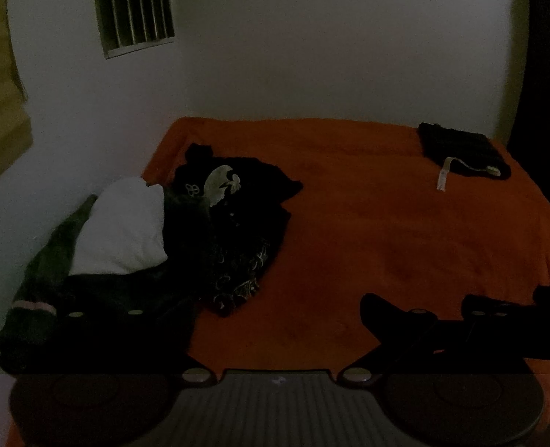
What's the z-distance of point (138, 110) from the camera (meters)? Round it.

0.78 metres.

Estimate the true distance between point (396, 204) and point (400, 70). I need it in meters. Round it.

0.78 metres.

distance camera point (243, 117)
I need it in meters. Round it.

1.23 metres.

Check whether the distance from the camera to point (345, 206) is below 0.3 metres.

No.

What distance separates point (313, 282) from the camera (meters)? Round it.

0.49 metres.

